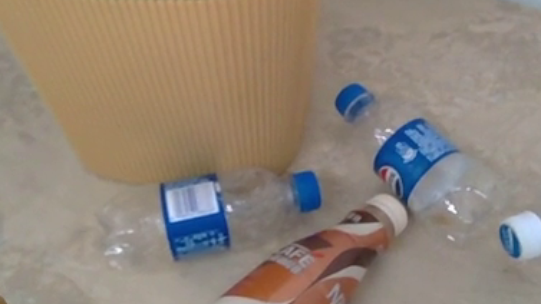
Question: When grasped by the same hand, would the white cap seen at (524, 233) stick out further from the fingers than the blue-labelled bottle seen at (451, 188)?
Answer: No.

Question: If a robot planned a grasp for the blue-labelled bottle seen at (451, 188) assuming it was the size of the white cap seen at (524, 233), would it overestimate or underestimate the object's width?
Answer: Underestimate.

